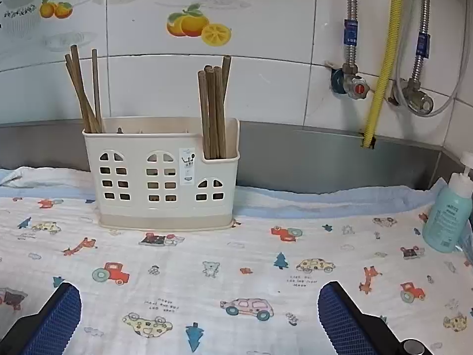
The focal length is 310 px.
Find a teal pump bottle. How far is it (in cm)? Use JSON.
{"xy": [449, 213], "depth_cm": 34.8}
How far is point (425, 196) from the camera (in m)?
0.461
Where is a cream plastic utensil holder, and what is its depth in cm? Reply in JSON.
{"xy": [155, 180], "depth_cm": 37.9}
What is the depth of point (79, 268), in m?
0.350
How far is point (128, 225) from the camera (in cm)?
41.9
